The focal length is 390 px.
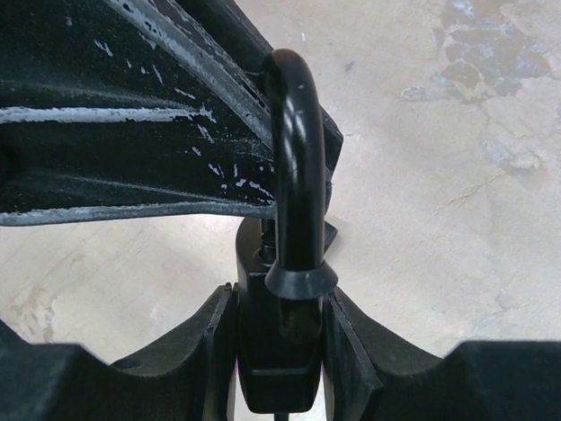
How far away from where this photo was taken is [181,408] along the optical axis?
6.5 centimetres

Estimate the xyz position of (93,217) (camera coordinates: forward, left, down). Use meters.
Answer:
(0.083, 0.040, 0.001)

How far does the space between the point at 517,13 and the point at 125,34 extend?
0.361 meters

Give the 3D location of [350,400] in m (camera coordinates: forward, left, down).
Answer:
(0.087, -0.016, 0.043)

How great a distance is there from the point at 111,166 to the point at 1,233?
398mm

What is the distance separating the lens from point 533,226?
0.289 meters

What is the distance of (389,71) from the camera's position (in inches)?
13.20

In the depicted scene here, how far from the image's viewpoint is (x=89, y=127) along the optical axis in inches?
3.09

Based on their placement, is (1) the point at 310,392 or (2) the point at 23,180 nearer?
(2) the point at 23,180

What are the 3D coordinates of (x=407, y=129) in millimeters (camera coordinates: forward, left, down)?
(323, -106, -67)

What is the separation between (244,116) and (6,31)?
0.044 metres

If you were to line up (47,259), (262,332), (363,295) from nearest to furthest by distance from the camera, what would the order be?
(262,332)
(363,295)
(47,259)

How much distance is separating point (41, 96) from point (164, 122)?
22 millimetres

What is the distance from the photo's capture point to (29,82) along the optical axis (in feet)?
0.239

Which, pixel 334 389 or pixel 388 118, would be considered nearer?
pixel 334 389

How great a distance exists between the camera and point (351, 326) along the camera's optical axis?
0.314 feet

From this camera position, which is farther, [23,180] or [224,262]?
[224,262]

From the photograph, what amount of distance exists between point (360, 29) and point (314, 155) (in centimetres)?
31.6

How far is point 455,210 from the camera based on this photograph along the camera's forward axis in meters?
0.303

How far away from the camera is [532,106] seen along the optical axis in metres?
0.304

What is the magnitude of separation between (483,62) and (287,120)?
1.026ft

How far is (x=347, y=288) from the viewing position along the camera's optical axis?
12.23 inches

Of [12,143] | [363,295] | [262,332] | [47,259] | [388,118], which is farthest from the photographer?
[47,259]
